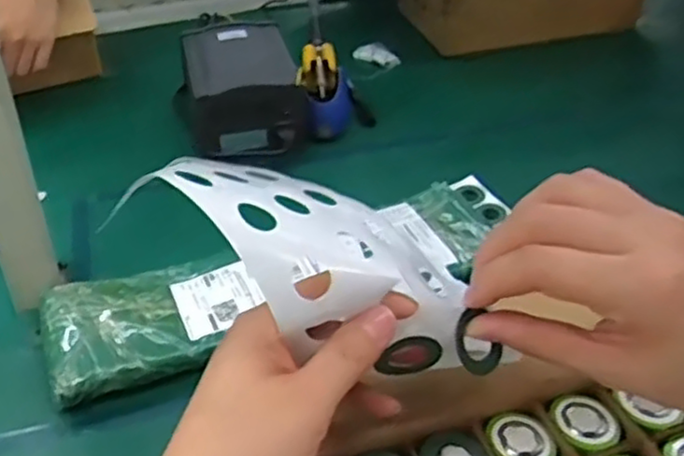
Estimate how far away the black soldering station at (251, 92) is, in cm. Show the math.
Edges: (236, 22), (236, 161)
Physical size ≈ 17.1 cm
Apparent size = 161 - 22 = 139 px
Focal length ≈ 710 px
Depth = focal length · physical size / apparent size = 710 · 17.1 / 139 = 87.3 cm
